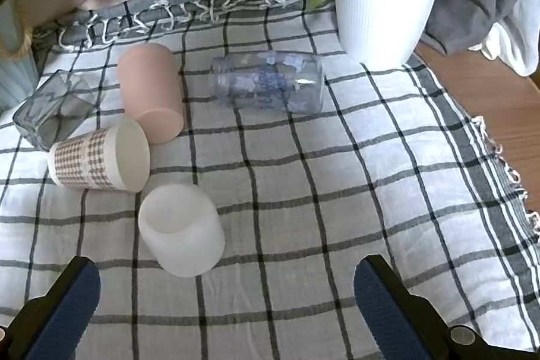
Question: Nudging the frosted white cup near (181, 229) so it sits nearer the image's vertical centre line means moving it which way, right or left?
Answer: right

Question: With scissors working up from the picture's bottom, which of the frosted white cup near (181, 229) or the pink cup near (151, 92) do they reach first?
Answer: the frosted white cup

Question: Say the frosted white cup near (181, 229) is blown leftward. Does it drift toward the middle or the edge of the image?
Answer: the edge

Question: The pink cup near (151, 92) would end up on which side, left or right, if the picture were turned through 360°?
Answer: left

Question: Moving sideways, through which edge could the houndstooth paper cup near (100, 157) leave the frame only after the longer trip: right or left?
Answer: right

